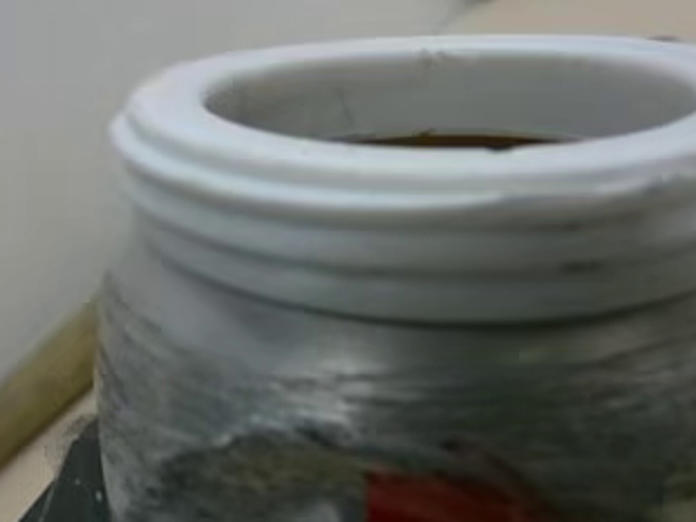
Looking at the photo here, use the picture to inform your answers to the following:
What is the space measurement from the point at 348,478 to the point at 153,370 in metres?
0.015

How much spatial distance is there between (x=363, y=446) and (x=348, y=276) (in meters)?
0.010

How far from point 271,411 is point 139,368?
1.1cm

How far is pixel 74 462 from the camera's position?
0.073 metres

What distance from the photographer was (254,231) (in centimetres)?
5.5

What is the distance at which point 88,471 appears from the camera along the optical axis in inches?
2.82

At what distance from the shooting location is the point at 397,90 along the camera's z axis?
75 millimetres

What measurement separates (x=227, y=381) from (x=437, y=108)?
3.2cm

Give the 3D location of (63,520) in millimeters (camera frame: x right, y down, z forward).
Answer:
(-22, 20, 67)

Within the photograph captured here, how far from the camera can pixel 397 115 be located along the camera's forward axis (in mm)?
75

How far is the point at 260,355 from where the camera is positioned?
0.055 metres

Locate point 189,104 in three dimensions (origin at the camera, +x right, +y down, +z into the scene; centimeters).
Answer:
(-1.1, -1.1, 6.4)

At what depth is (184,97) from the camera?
0.065m

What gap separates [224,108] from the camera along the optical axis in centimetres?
6.9

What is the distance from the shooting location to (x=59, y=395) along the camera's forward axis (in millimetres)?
490

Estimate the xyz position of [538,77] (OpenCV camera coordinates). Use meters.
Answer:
(0.016, -0.015, 0.075)

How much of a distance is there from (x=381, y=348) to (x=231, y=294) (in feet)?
0.034
